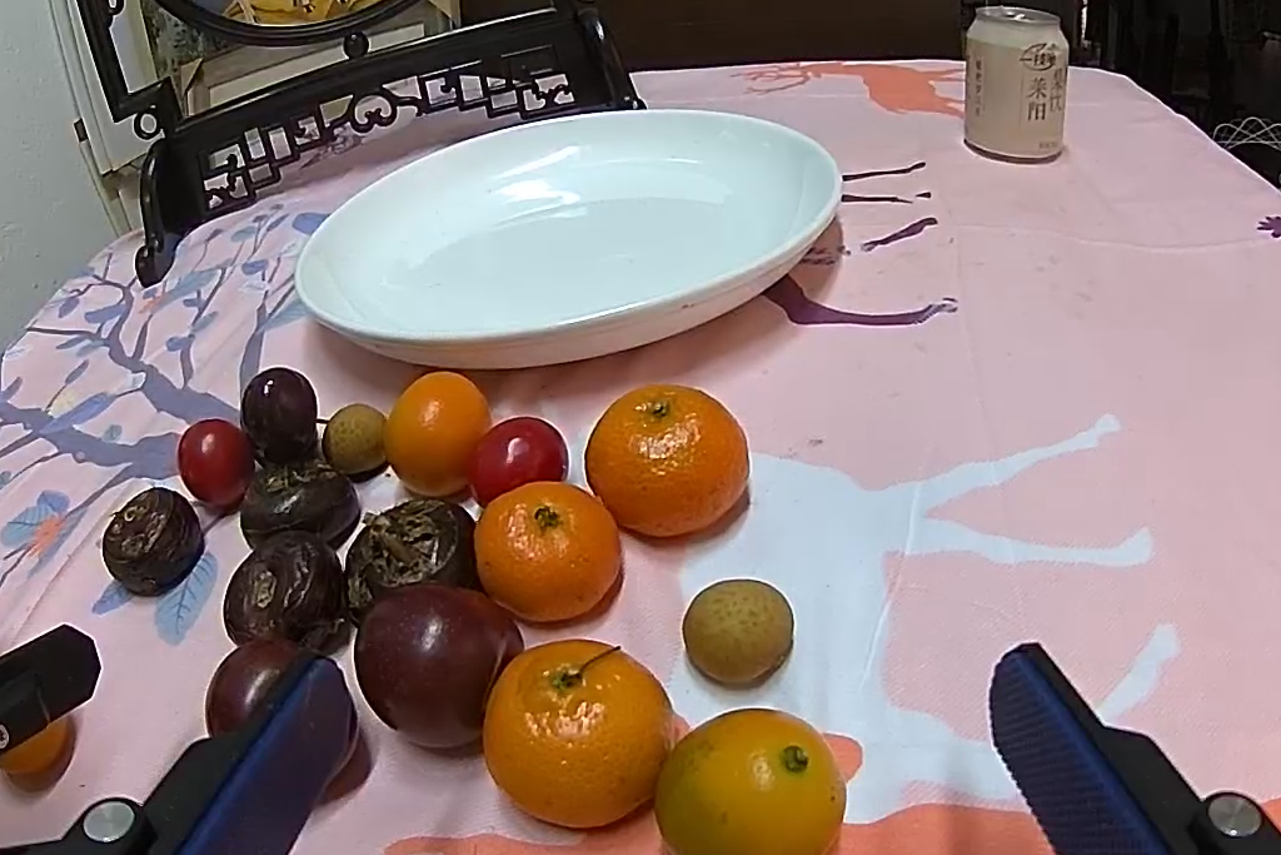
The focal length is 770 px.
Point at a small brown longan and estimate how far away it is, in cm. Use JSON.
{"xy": [739, 630], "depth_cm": 16.9}
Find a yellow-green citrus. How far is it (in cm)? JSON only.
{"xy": [752, 799], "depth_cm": 12.3}
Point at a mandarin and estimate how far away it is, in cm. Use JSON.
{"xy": [577, 734], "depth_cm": 13.9}
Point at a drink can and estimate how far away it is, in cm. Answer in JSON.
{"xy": [1018, 85], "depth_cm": 38.6}
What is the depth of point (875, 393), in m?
0.256
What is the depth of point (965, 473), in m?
0.220
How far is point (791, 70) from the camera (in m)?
0.609
